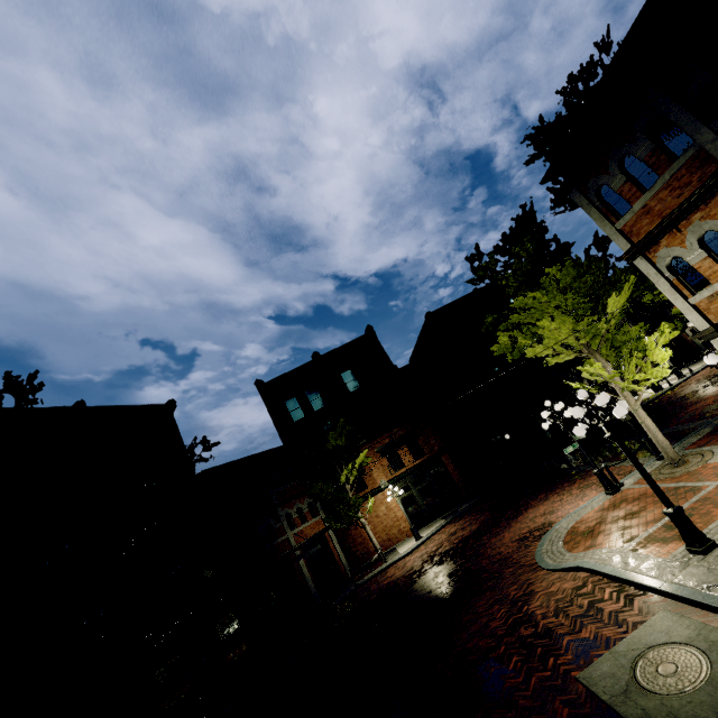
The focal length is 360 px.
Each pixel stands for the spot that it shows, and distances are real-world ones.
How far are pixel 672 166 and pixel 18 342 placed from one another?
103m

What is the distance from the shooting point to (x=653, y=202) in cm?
934

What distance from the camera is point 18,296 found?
249ft

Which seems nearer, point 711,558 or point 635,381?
point 711,558

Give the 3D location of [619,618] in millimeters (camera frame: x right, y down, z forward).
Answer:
(4933, 4911, 6789)

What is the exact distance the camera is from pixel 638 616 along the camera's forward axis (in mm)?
6578

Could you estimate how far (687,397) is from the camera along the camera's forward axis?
2020 centimetres

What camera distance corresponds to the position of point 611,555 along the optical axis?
8695 mm

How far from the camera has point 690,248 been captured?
903cm

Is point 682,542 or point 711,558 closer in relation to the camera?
point 711,558

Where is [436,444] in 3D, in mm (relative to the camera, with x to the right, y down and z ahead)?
(5929, 6526, 27297)

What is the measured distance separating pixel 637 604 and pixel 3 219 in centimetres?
10933

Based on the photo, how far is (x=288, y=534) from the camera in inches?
886

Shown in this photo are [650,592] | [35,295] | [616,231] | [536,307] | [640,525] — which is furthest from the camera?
[35,295]

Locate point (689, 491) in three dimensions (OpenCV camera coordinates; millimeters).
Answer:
(8880, 3573, 9648)

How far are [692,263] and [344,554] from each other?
79.4ft

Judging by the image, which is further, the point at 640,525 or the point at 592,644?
the point at 640,525

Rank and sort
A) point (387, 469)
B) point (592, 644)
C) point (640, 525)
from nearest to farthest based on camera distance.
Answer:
point (592, 644)
point (640, 525)
point (387, 469)

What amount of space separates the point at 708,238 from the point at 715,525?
6.65 metres

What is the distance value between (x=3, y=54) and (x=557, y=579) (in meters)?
120

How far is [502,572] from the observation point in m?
11.7

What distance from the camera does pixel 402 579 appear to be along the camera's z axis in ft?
56.1

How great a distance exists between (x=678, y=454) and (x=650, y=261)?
6399 mm
